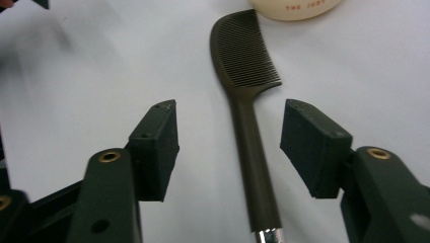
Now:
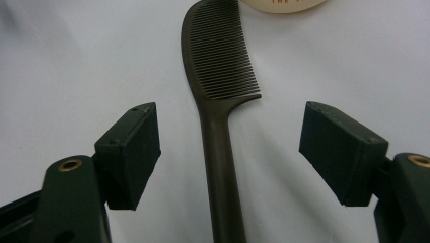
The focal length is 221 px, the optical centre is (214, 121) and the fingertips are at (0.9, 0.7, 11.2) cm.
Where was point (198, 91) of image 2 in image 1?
[226, 82]
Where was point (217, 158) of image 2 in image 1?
[246, 134]
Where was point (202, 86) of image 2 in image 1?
[229, 78]
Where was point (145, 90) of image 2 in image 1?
[178, 87]
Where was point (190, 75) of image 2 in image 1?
[219, 70]
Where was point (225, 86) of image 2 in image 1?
[250, 77]
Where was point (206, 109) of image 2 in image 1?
[234, 95]
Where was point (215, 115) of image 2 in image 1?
[242, 100]
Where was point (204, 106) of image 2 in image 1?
[232, 93]
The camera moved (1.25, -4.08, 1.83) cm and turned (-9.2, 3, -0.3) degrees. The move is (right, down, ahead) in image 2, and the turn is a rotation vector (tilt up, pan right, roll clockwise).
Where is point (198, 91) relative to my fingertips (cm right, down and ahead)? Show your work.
Match in image 1: (226, 82)
Lens distortion: small
Without the rotation = (226, 82) rotated by (9.2, -3, 0.3) degrees = (215, 44)
Parallax in y = 44 - 91 = -47 px
Pixels from centre = 44 - 121 = -77 px
Depth = (focal length · move down - pixels from centre · move ahead) / parallax = (221 · (-4.08) - (-77) · 1.83) / (-47) = (-901.68 - (-140.91)) / (-47) = -760.77 / (-47) = 16.2 cm
Right of the camera = (x - centre x) · depth / focal length = (198 - 214) · 16.2 / 221 = -1.2 cm
Down from the camera = (y - centre y) · depth / focal length = (91 - 121) · 16.2 / 221 = -2.2 cm
Offset = (right, down, depth) - fingertips = (-1.2, -2.2, 16.2) - (0.9, 0.7, 11.2) = (-2.1, -2.9, 5.0) cm
If I closed now, would that point be between the fingertips? no
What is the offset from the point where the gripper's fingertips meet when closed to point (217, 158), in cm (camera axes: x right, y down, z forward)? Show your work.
Match in image 1: (246, 134)
Lens distortion: small
Without the rotation = (246, 134) rotated by (9.2, -3, 0.3) degrees = (234, 99)
Parallax in y = 99 - 158 = -59 px
Pixels from centre = 99 - 121 = -22 px
Depth = (focal length · move down - pixels from centre · move ahead) / parallax = (221 · (-4.08) - (-22) · 1.83) / (-59) = (-901.68 - (-40.26)) / (-59) = -861.42 / (-59) = 14.6 cm
Right of the camera = (x - centre x) · depth / focal length = (217 - 214) · 14.6 / 221 = 0.2 cm
Down from the camera = (y - centre y) · depth / focal length = (158 - 121) · 14.6 / 221 = 2.4 cm
Offset = (right, down, depth) - fingertips = (0.2, 2.4, 14.6) - (0.9, 0.7, 11.2) = (-0.7, 1.7, 3.4) cm
If I closed now, would that point be between the fingertips? no
